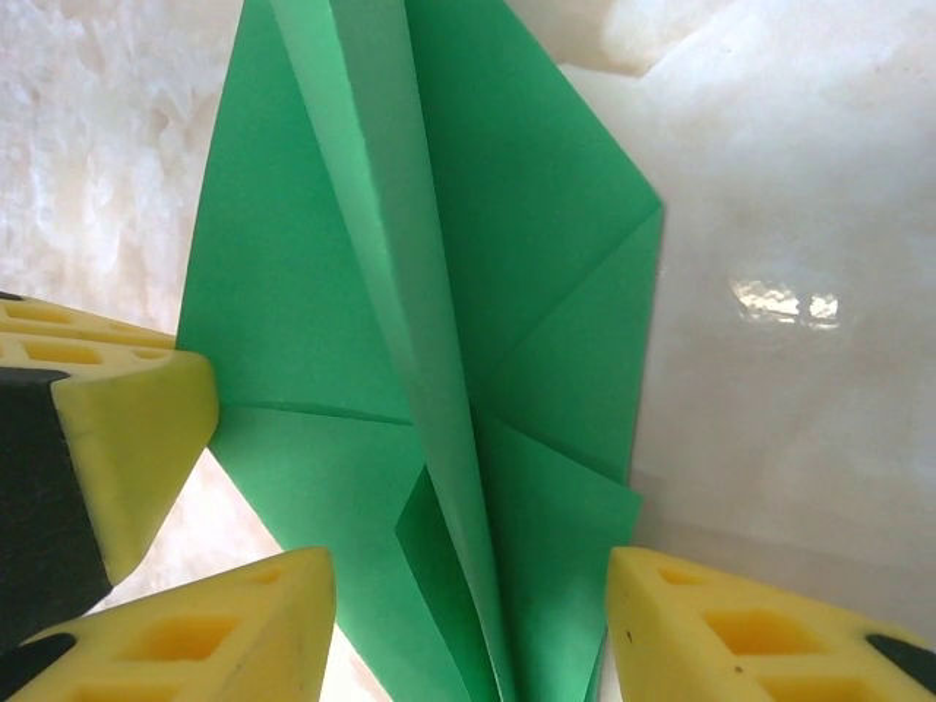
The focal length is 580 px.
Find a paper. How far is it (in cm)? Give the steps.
Position in the image: (483, 537)
Endpoints: (180, 329), (641, 365)
Apparent size = √((641 - 180)² + (365 - 329)²) = 462 px
Physical size ≈ 9.0 cm
Depth = focal length × physical size / apparent size = 580 × 9.0 / 462 = 11.3 cm
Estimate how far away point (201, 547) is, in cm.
19.5
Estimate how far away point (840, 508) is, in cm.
8.3
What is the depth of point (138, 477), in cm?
9.1
